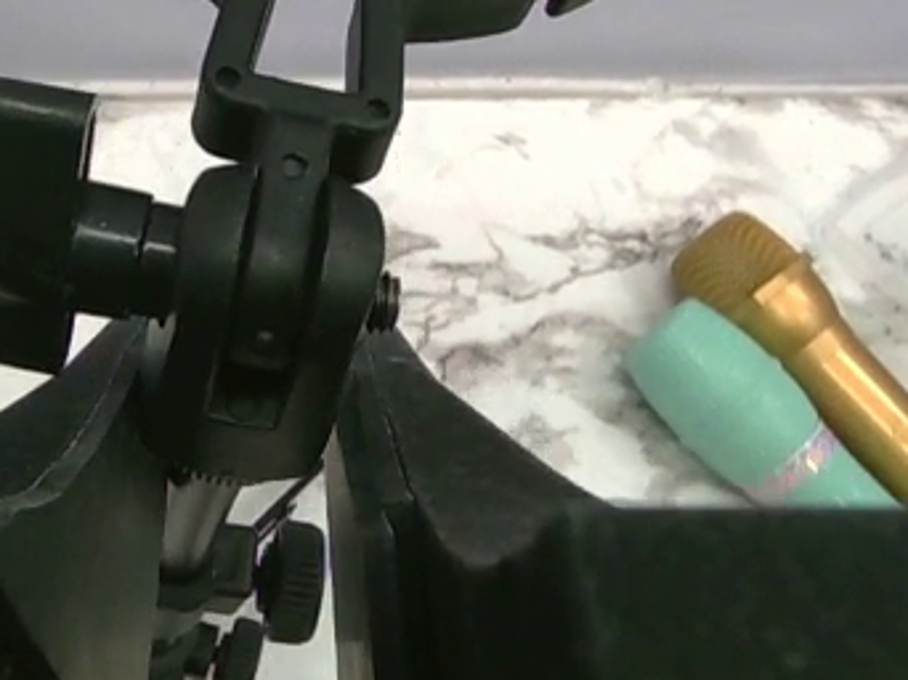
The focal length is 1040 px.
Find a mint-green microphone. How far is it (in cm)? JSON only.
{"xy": [712, 383], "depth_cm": 36.5}
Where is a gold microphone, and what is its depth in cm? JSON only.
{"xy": [736, 269], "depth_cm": 39.0}
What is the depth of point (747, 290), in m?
0.386
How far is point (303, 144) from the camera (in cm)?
11.4
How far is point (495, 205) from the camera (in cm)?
43.5
